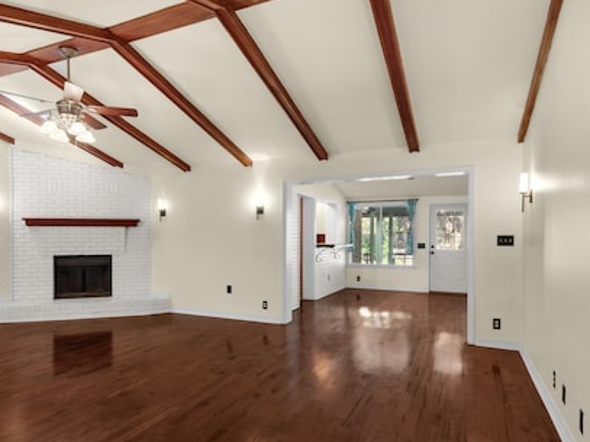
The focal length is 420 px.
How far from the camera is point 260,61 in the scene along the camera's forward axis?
391 centimetres

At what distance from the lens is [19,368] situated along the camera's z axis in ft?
12.4

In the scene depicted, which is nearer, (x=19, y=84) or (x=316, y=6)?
(x=316, y=6)

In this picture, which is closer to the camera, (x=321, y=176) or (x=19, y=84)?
(x=19, y=84)

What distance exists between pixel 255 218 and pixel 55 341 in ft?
10.6

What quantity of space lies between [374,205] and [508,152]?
540cm

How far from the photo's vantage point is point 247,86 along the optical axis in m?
4.50

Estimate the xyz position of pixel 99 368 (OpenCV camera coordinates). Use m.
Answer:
(-1.94, 1.47, 3.90)

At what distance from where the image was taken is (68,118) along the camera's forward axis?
10.9 feet

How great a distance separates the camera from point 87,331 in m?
5.48

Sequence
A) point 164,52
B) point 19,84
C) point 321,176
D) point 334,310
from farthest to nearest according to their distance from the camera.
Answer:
point 334,310 > point 321,176 > point 19,84 > point 164,52

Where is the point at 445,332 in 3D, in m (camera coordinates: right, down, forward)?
(1.99, 1.52, 5.96)

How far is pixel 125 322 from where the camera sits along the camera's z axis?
20.0ft

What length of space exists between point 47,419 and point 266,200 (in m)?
4.23

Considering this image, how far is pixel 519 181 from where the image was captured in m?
5.03

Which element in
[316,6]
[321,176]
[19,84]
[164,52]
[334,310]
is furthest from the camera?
[334,310]

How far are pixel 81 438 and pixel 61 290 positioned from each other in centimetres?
468

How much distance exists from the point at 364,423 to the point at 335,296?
20.3ft

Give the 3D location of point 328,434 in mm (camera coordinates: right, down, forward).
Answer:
(211, 1418, 2787)

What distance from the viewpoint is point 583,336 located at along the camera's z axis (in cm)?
254

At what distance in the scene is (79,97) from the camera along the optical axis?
338cm

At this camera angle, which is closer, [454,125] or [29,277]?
[454,125]

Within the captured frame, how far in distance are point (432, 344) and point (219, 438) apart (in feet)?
11.2
